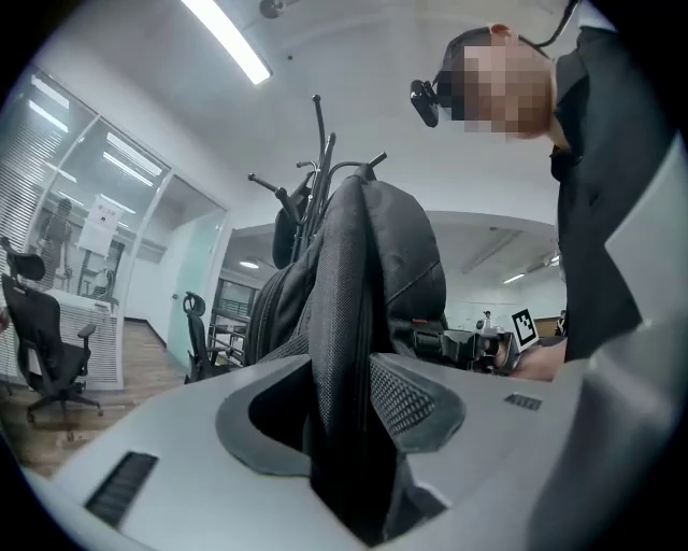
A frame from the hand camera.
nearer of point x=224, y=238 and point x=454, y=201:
Point x=454, y=201.
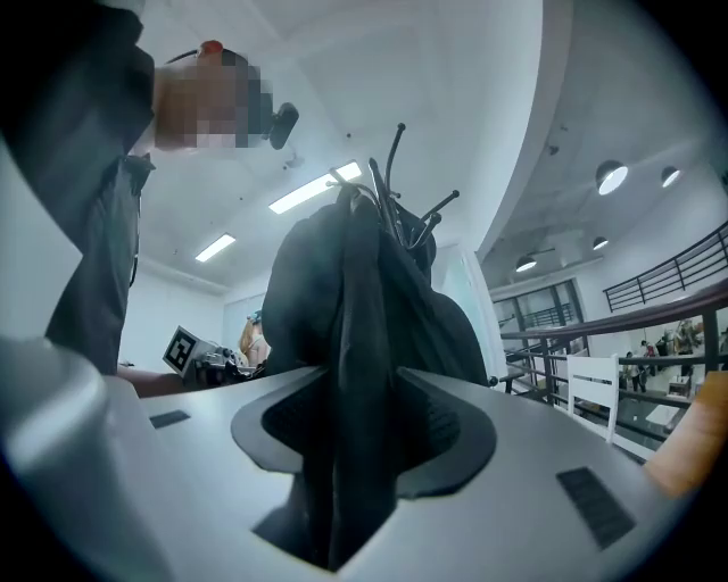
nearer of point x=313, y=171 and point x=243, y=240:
Point x=313, y=171.
